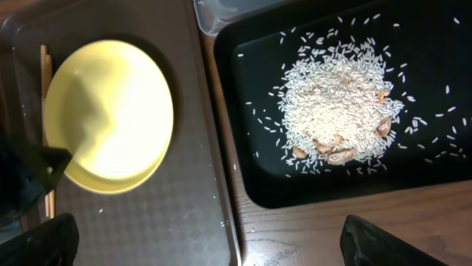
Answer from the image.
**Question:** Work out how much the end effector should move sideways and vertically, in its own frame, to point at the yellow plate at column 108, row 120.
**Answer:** Left 129 mm / down 50 mm

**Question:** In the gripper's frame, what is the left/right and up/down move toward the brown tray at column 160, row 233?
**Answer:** Left 58 mm / down 173 mm

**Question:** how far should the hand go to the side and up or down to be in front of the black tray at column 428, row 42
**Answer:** Right 208 mm / up 51 mm

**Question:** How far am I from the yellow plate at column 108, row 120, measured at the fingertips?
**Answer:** 290 mm

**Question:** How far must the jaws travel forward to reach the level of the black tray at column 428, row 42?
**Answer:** 194 mm

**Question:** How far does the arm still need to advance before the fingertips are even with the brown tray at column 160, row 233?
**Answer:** 183 mm

